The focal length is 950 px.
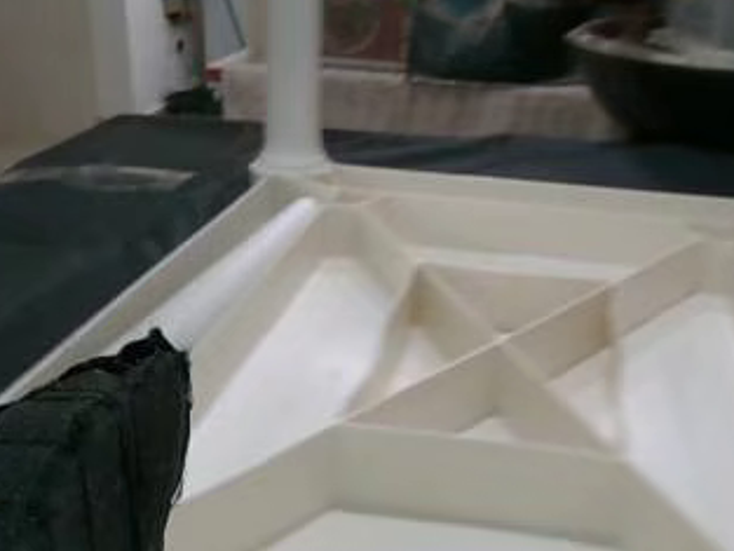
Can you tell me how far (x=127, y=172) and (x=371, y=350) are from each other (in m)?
0.39

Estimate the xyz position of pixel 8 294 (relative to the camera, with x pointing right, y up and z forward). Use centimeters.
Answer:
(-19.8, -1.1, 53.7)

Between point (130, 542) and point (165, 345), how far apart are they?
2.4 centimetres

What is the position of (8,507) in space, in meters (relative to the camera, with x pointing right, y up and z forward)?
(-0.026, -0.017, 0.071)

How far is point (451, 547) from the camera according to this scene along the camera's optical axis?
1.080ft

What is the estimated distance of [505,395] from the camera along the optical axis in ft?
1.29

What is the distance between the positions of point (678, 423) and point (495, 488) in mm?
108

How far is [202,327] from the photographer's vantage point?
0.43m

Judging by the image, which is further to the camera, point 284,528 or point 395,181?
point 395,181

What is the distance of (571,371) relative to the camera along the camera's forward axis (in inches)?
17.18

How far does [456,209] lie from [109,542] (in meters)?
0.54

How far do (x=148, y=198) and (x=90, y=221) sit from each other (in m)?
0.06

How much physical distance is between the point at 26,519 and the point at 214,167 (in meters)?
0.73

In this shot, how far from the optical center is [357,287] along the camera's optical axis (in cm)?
54.1

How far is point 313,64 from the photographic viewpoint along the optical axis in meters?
0.65

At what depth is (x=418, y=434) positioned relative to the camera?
336 mm

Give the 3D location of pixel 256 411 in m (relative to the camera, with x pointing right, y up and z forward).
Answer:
(-0.046, -0.058, 0.408)

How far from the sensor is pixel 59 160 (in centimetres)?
80.1

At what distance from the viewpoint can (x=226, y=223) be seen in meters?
0.56

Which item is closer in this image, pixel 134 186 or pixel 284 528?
pixel 284 528
